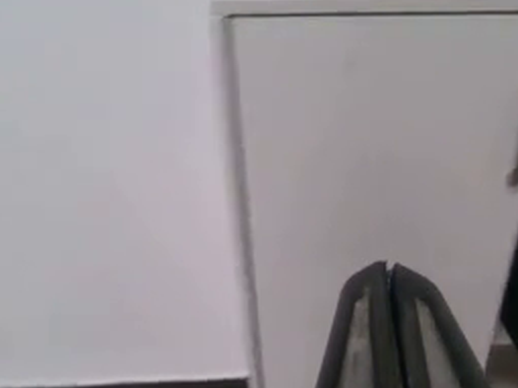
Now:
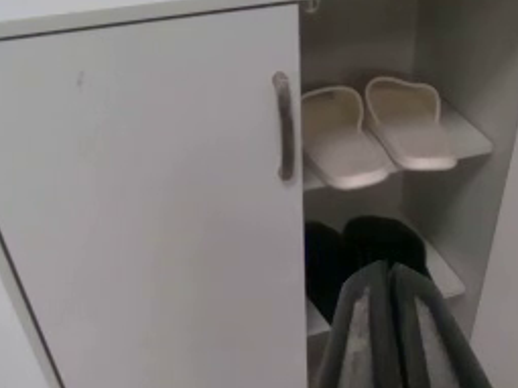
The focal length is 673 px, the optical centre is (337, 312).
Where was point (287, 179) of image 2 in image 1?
[513, 186]
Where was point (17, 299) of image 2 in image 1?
[243, 253]
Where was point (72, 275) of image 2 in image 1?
[295, 240]
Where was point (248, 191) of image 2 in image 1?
[474, 191]
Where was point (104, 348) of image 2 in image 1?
[303, 314]
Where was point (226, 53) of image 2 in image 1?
[490, 54]
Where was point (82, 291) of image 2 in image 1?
[299, 257]
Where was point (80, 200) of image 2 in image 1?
[321, 172]
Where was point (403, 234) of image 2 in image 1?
out of view
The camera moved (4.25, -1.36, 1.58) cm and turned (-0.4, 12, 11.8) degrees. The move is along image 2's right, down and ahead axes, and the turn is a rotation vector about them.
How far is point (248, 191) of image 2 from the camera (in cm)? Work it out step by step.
Match in image 1: (474, 191)
Lens distortion: small
Without the rotation = (474, 191) rotated by (0.4, -12, -11.8) degrees = (305, 177)
Parallax in x = 305 - 248 = 57 px
Pixels from centre = 305 - 337 = -32 px
Depth = (focal length * move right - pixels from centre * move ahead) / parallax = (673 * 4.25 - (-32) * 1.58) / 57 = (2860.25 - (-50.56)) / 57 = 2910.81 / 57 = 51.1 cm
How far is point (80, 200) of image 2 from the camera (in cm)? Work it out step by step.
Match in image 1: (321, 172)
Lens distortion: small
Without the rotation = (321, 172) rotated by (0.4, -12, -11.8) degrees = (148, 184)
Parallax in x = 148 - 80 = 68 px
Pixels from centre = 148 - 337 = -189 px
Depth = (focal length * move right - pixels from centre * move ahead) / parallax = (673 * 4.25 - (-189) * 1.58) / 68 = (2860.25 - (-298.62)) / 68 = 3158.87 / 68 = 46.5 cm
